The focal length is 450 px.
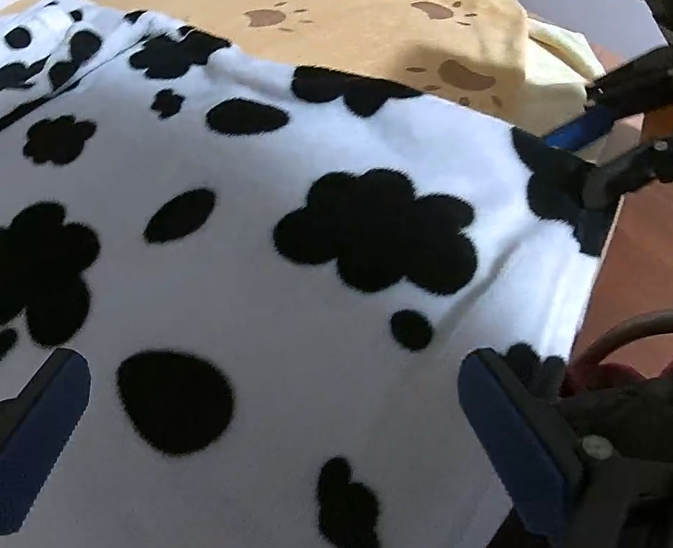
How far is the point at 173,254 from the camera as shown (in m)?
0.17

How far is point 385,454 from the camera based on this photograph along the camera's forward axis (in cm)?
13.5

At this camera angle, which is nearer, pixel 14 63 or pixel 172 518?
pixel 172 518

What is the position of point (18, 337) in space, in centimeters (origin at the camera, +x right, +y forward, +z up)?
(-12.5, 14.2, -3.0)

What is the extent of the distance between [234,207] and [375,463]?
0.12 m

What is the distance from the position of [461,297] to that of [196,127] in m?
0.16

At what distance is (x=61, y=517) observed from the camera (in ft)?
0.36

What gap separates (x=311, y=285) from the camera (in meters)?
0.17

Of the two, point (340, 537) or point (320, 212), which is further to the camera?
point (320, 212)

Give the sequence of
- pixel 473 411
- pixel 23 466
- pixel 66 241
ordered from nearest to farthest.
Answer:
pixel 23 466 → pixel 473 411 → pixel 66 241

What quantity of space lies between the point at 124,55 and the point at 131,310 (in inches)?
8.38

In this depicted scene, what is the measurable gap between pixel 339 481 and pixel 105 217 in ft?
0.49

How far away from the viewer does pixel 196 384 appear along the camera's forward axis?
143 mm

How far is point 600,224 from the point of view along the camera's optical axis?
0.18 meters

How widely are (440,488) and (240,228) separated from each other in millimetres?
126

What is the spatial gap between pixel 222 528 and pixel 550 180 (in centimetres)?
19.1

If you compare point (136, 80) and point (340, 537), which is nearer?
point (340, 537)

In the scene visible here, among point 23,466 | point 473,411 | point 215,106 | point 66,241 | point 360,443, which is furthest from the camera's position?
point 215,106

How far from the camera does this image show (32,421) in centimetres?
7.1

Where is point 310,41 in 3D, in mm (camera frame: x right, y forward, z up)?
(-16, 300, 174)

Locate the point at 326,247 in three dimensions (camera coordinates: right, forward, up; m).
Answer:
(-0.004, 0.176, 0.010)

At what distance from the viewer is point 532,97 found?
277 millimetres

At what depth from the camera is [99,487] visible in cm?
11.8
